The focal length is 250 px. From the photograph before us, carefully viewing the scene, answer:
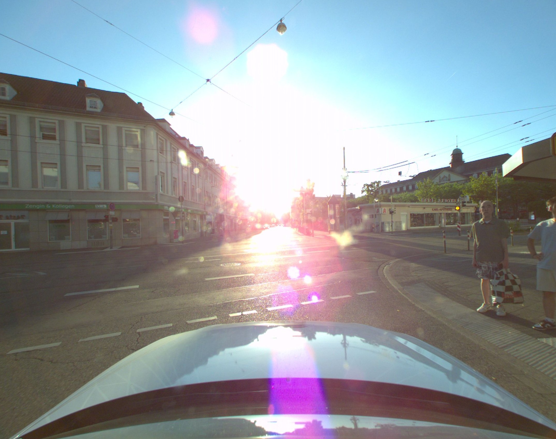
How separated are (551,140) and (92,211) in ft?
88.7

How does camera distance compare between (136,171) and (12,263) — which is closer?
(12,263)

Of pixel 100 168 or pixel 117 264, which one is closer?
pixel 117 264

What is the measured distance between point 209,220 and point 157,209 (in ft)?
55.5

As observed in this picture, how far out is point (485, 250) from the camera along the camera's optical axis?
4060 mm

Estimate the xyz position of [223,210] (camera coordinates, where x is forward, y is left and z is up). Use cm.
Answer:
(5058, 1073, 183)

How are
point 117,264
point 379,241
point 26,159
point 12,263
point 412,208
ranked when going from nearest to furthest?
point 117,264, point 12,263, point 379,241, point 26,159, point 412,208

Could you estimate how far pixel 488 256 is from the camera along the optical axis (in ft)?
13.3

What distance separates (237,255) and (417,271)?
306 inches

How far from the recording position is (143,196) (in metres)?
23.3

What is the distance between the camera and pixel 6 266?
37.3 feet

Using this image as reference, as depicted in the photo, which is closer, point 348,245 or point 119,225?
point 348,245

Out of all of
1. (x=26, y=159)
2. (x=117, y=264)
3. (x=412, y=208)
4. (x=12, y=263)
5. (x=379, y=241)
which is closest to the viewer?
(x=117, y=264)

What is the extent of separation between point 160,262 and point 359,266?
8088 millimetres

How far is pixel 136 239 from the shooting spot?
75.1ft

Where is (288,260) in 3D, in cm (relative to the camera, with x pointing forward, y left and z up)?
(1040, -45, -168)

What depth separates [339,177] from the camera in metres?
31.2

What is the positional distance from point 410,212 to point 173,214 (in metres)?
32.0

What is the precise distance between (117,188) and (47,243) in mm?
6655

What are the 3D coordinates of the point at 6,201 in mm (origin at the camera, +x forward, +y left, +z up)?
(19671, 20657, 1347)

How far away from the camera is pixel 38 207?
65.7 feet

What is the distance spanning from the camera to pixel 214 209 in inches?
1729

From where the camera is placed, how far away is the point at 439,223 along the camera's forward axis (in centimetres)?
3935
